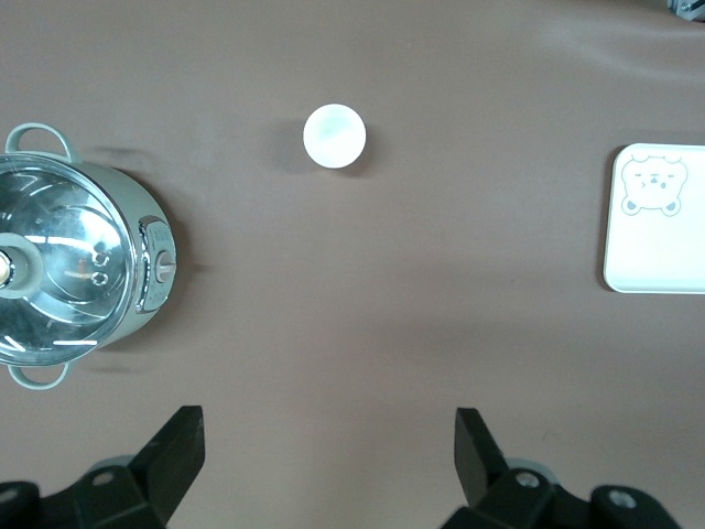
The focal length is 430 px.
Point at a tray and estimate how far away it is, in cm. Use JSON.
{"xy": [658, 248], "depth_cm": 64.3}
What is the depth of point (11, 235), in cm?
43.7
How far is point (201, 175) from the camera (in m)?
0.604
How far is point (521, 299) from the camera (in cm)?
64.7
